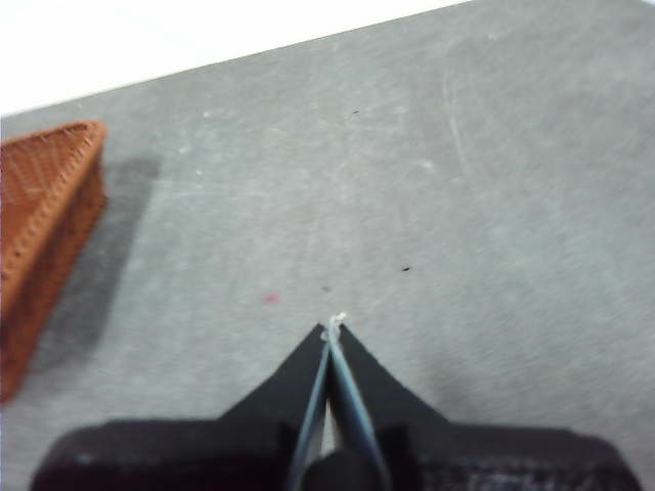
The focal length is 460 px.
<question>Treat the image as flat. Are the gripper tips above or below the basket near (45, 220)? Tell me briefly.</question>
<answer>The gripper tips appear below the basket near (45, 220) in the image.</answer>
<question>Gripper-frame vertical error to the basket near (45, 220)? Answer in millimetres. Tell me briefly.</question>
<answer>It's 24mm down in the gripper's frame.</answer>
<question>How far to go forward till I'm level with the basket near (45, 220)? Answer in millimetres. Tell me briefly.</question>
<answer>About 178mm.</answer>
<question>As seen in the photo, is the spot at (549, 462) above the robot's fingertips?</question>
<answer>No.</answer>
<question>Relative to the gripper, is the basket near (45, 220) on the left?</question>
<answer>yes</answer>
